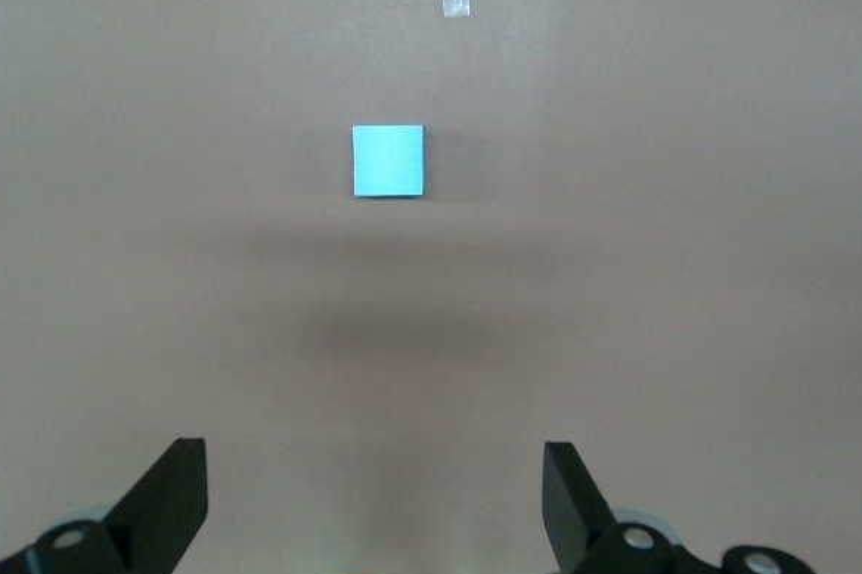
1. What's the camera's distance to the light sky-blue foam cube at (x=387, y=149) in mm? Roughly is fine.
Maybe 497 millimeters.
2. I'd like to know the vertical offset, gripper frame, from my fingers' line to the light sky-blue foam cube at (x=387, y=149). Give it in mm. Roughly is fine.
That's 108 millimeters up, gripper frame.
